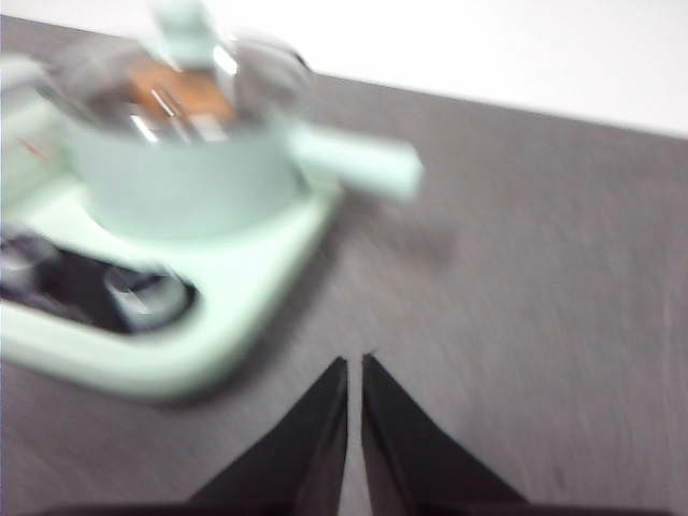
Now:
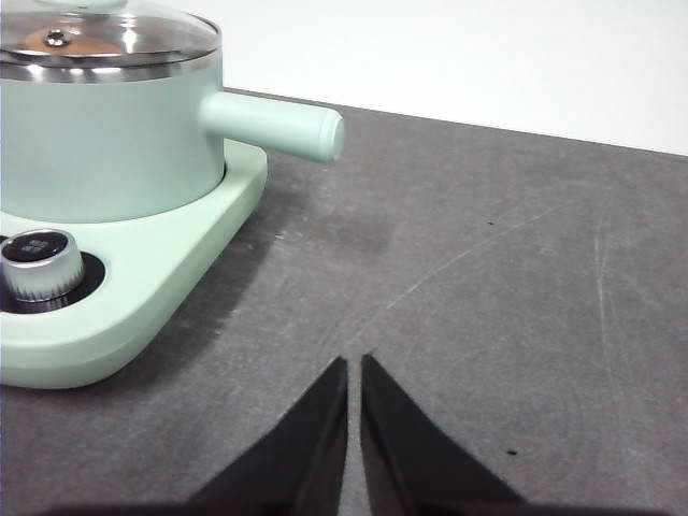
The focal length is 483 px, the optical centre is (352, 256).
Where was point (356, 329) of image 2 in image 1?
[416, 342]
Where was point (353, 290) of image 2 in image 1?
[416, 302]
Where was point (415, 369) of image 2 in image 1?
[470, 385]
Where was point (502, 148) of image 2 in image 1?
[583, 143]
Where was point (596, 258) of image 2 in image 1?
[670, 273]
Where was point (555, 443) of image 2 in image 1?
[599, 468]
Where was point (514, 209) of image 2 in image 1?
[588, 215]
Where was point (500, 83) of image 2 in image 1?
[584, 72]
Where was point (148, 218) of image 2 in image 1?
[237, 239]
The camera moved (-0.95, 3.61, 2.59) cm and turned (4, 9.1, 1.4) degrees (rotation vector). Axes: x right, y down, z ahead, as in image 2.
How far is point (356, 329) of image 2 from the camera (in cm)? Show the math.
Match in image 1: (416, 342)
Lens distortion: small
Corrected for the turn = (416, 342) rotated by (-4, -9.1, -1.4) degrees = (342, 376)
Parallax in y = 376 - 329 = 47 px
Pixels from centre = 376 - 256 = 120 px
Depth = (focal length * move down - pixels from centre * move ahead) / parallax = (483 * 3.61 - 120 * 2.59) / 47 = (1743.63 - 310.8) / 47 = 1432.83 / 47 = 30.5 cm
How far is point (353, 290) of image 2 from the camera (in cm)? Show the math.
Match in image 1: (416, 302)
Lens distortion: small
Corrected for the turn = (416, 302) rotated by (-4, -9.1, -1.4) degrees = (341, 335)
Parallax in y = 335 - 290 = 45 px
Pixels from centre = 335 - 256 = 79 px
Depth = (focal length * move down - pixels from centre * move ahead) / parallax = (483 * 3.61 - 79 * 2.59) / 45 = (1743.63 - 204.61) / 45 = 1539.02 / 45 = 34.2 cm
